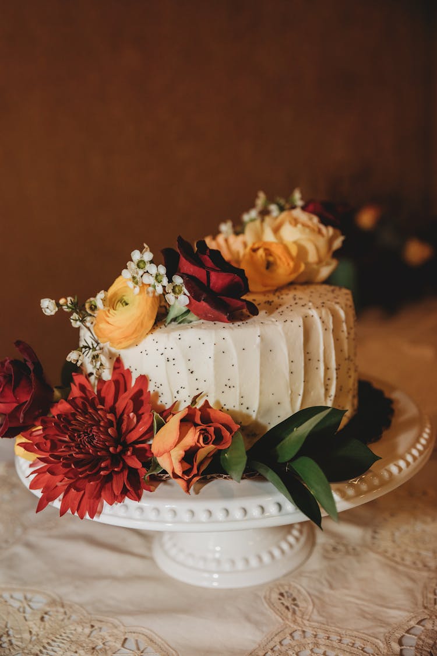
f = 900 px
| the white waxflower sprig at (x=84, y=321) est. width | 0.041 m. |
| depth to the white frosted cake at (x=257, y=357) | 0.600 m. |
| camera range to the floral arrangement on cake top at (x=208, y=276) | 0.590 m. |
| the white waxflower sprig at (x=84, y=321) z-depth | 0.615 m. |
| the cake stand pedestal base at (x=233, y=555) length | 0.113 m. |
